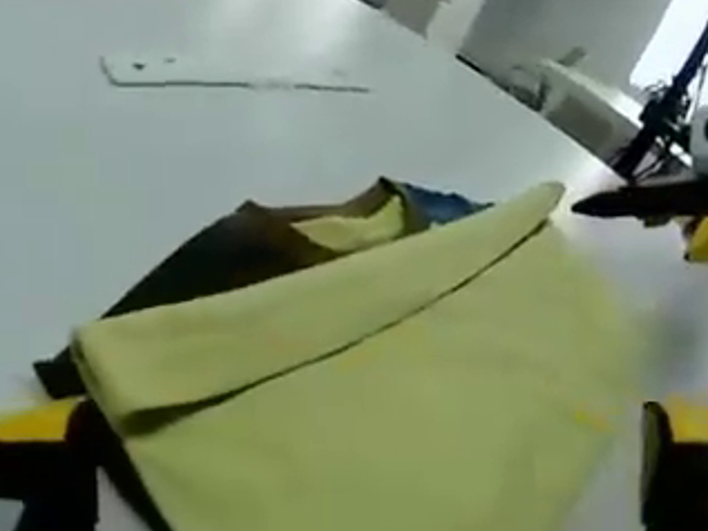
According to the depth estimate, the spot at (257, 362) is 18.1cm from the camera.
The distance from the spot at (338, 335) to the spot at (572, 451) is 13.5cm.
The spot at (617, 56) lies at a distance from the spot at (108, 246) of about 506.8cm.
